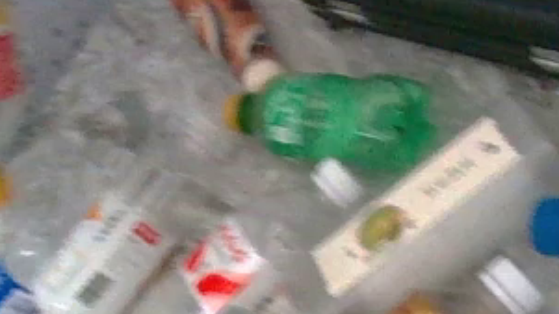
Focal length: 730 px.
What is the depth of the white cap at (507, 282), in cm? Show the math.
Physical span ≈ 3.2 cm
Opposite edges: (488, 263), (535, 311)
Span in the image = √((535 − 488)² + (311 − 263)²) = 67 px
Distance = focal length × physical span ÷ span in the image = 730 × 3.2 ÷ 67 = 34.9 cm
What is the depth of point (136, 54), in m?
0.722
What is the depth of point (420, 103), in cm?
44.8
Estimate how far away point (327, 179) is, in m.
0.447
